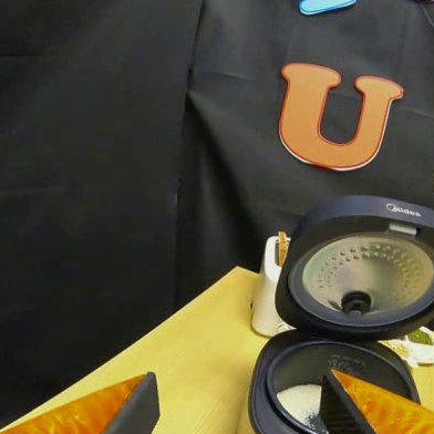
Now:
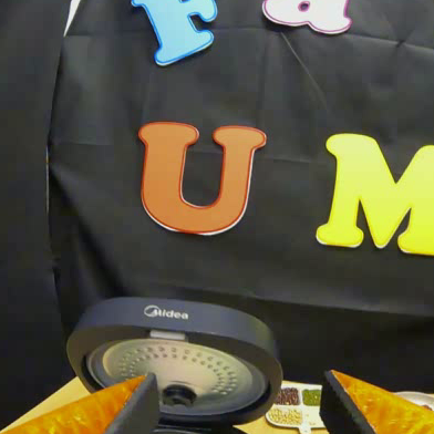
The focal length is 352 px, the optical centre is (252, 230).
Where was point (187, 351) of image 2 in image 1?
[399, 245]
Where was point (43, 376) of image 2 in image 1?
[144, 304]
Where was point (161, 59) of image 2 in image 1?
[305, 8]
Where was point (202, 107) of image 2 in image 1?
[343, 56]
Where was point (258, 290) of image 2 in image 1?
hidden
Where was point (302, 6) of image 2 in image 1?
out of view
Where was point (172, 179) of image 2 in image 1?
[311, 116]
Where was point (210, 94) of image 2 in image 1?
[352, 46]
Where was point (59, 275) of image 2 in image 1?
[179, 197]
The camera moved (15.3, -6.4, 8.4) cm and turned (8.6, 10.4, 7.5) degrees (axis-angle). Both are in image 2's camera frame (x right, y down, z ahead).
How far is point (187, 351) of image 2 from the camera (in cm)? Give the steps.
Match in image 1: (399, 245)
Lens distortion: too large to triangulate
Depth ≈ 29.0 cm
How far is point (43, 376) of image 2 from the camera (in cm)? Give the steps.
Match in image 1: (144, 304)
Lens distortion: too large to triangulate
Depth ≈ 84.6 cm
